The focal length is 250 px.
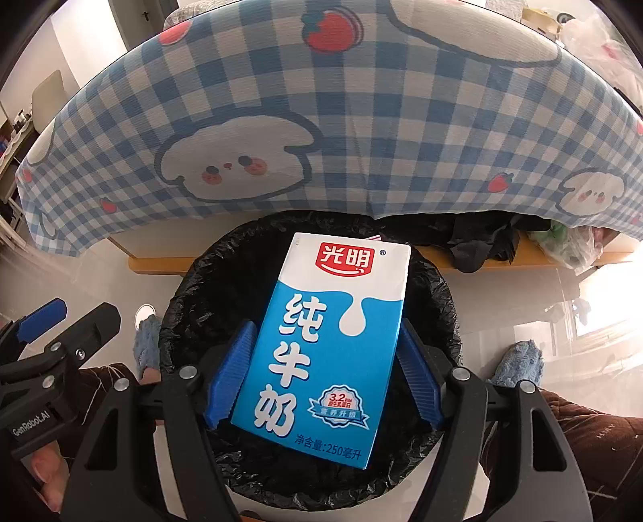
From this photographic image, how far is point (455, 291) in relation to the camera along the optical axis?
0.454 m

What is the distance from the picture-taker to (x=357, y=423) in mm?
82

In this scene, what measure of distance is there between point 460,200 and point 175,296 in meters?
0.277

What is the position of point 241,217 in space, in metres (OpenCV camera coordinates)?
(-0.091, -0.046, 0.248)

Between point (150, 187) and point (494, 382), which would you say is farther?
point (494, 382)

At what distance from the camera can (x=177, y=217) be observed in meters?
0.207

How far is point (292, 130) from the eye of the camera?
0.415ft

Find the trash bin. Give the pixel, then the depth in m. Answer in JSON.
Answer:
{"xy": [193, 297], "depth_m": 0.227}

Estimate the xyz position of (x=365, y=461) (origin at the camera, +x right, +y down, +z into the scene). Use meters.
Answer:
(0.014, 0.077, 0.072)

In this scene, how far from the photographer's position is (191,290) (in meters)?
0.224

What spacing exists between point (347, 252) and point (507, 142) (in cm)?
12.9

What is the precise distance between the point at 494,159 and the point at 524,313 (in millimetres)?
472

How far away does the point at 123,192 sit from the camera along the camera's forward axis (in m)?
0.160

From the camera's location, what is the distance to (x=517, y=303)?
0.427 meters

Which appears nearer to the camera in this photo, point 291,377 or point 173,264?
point 291,377

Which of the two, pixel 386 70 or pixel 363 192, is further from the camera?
pixel 363 192

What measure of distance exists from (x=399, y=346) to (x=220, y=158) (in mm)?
153

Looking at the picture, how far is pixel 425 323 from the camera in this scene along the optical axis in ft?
0.684
